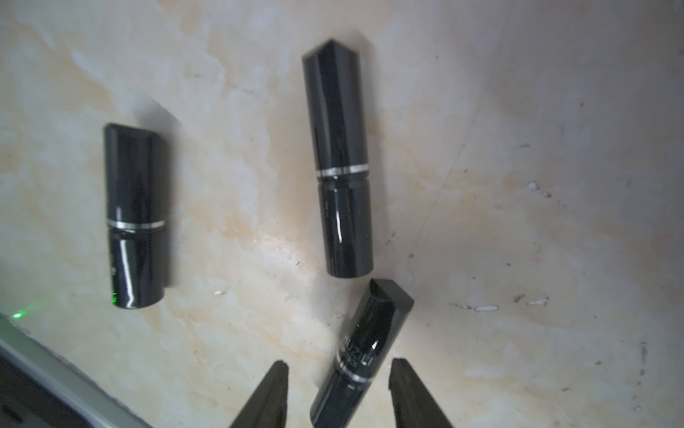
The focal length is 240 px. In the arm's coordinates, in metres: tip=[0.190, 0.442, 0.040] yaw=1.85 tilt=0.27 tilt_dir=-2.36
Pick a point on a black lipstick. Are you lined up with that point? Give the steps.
Black lipstick: at (364, 352)
Spot straight below the gripper: (344, 341)
Error right in the picture ≈ 0.009 m
Error up in the picture ≈ -0.002 m
Picture right, in the arm's axes = (cos(yaw), sin(yaw)) = (cos(1.85), sin(1.85)) = (-0.276, 0.961)
Picture up, in the arm's axes = (-sin(yaw), cos(yaw)) = (-0.961, -0.276)
Move = error right × picture right + error up × picture up = 0.009 × (-0.276, 0.961) + (-0.002) × (-0.961, -0.276) = (-0.001, 0.009) m
New position = tip + move = (0.190, 0.442) + (-0.001, 0.009) = (0.189, 0.451) m
Distance to move = √((-0.001)² + 0.009²) = 0.009 m
Lined up (within 0.02 m)? 0.009 < 0.02, so yes
